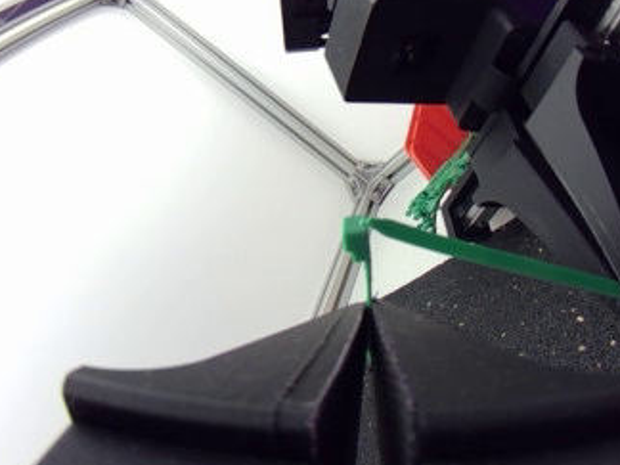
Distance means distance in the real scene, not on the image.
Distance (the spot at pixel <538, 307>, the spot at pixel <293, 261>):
493 mm
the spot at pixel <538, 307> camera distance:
320 mm
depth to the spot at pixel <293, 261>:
764 mm
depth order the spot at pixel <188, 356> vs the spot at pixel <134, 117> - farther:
the spot at pixel <134, 117>
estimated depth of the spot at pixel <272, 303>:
700 mm
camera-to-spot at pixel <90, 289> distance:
545 mm
